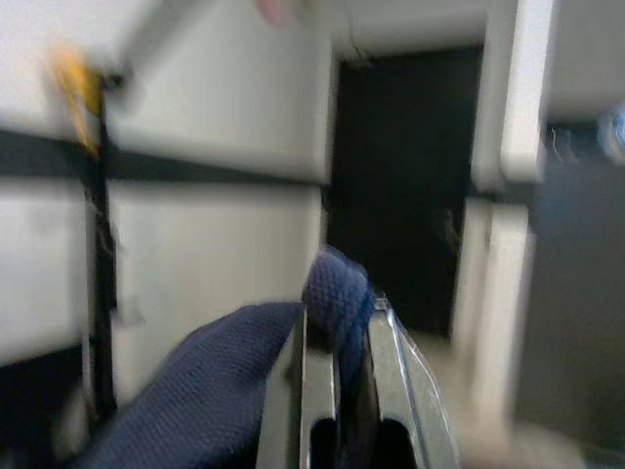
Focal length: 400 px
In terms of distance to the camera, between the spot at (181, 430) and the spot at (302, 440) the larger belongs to the spot at (181, 430).
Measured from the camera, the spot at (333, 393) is 68 mm away.
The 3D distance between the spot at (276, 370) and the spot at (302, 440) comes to 15 mm.
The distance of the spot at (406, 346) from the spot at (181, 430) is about 51 mm.
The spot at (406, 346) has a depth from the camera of 78 mm.
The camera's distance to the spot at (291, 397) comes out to 69 mm.
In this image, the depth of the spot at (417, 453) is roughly 61 mm.
